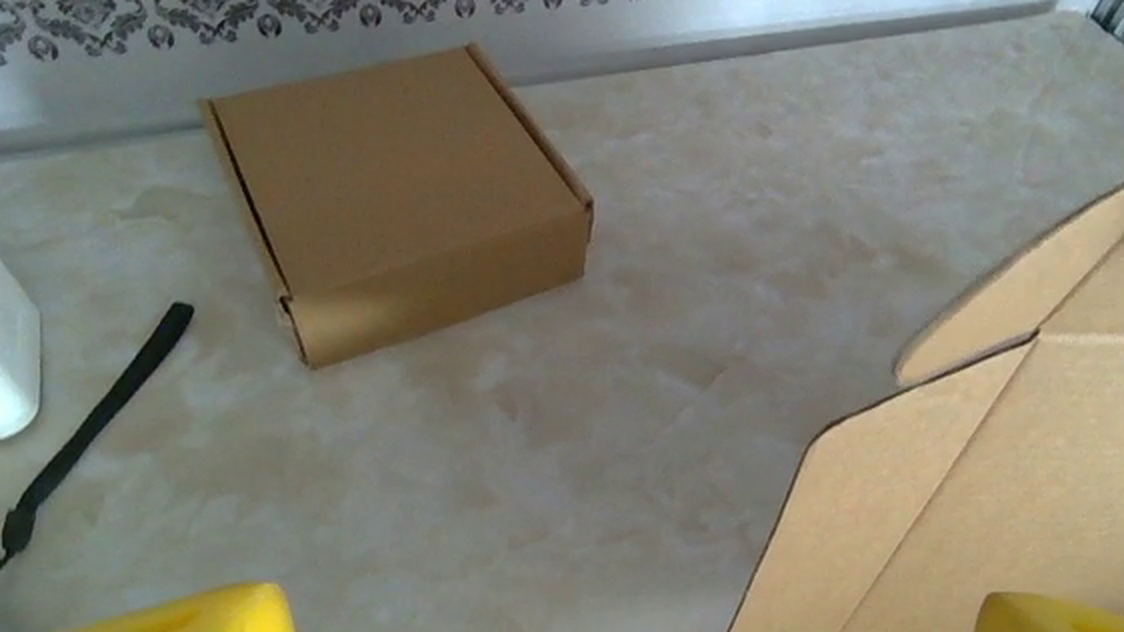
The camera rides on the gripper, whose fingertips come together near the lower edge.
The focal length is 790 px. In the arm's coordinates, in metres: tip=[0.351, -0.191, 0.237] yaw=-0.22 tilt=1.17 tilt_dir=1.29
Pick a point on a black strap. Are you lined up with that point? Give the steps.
Black strap: at (91, 427)
Spot straight below the gripper: below the picture
Gap right in the picture ~ -0.207 m
Gap up in the picture ~ 0.157 m
Picture right, in the arm's axes = (cos(yaw), sin(yaw)) = (cos(-0.22), sin(-0.22)) = (0.976, -0.218)
Picture up, in the arm's axes = (-sin(yaw), cos(yaw)) = (0.218, 0.976)
Move = gap right * picture right + gap up * picture up = -0.207 * (0.976, -0.218) + 0.157 * (0.218, 0.976) = (-0.168, 0.198) m
New position = tip + move = (0.351, -0.191) + (-0.168, 0.198) = (0.183, 0.007) m
Distance to move = sqrt((-0.168)**2 + 0.198**2) = 0.260 m
Lined up (within 0.02 m)? 0.260 >= 0.02, so no
